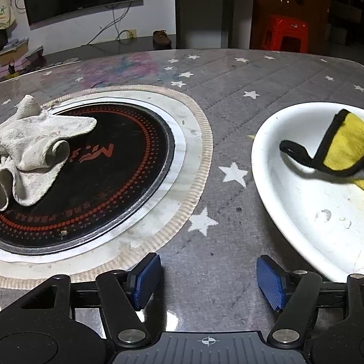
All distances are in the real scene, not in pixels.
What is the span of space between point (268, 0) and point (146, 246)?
7.510 ft

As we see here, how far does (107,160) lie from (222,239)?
14.1 cm

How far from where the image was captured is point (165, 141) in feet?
0.883

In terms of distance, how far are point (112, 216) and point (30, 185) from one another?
0.346ft

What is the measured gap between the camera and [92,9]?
69.39 inches

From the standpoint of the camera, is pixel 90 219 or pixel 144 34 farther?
pixel 144 34

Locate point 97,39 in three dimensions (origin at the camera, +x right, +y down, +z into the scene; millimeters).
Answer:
(-764, -1247, 1964)

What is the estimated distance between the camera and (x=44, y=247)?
18.4 cm

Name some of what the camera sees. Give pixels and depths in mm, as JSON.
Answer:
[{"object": "round black cooktop", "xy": [98, 177], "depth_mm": 238}, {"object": "star-patterned tabletop", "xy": [228, 114], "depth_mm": 295}, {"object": "white bowl", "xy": [343, 233], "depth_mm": 168}]

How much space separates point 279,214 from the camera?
0.140 metres

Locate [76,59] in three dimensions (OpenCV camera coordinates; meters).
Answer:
(-0.800, -0.908, 1.686)

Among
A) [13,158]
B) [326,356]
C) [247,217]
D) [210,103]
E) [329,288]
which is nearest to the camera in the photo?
[326,356]

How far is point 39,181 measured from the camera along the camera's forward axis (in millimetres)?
236

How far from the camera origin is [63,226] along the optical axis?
19.9cm

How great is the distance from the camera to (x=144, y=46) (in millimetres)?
1751

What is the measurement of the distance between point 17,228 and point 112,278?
0.518 feet

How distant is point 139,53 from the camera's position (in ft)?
1.613
